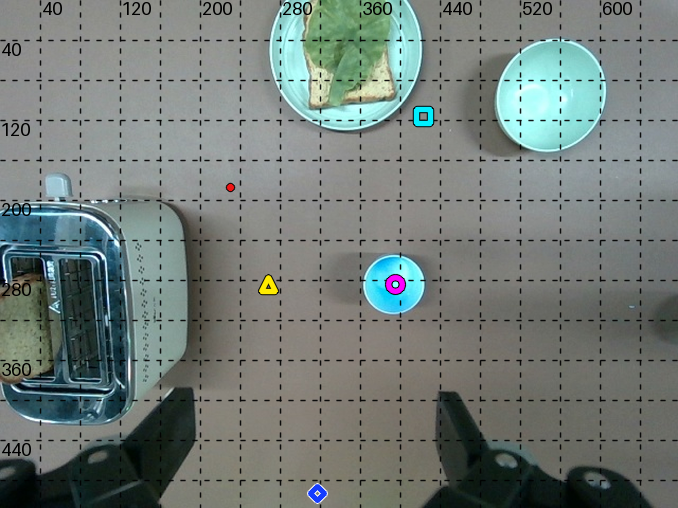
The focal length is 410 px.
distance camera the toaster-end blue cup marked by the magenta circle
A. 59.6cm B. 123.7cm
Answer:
A
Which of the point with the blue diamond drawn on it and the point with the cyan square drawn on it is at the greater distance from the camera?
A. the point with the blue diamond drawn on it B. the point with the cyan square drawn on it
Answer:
A
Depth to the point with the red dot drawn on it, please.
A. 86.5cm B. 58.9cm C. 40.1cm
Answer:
B
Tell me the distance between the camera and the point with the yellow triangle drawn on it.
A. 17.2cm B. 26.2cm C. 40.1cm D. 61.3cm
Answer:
D
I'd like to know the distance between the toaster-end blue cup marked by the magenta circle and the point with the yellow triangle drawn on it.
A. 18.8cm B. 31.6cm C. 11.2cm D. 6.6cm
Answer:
A
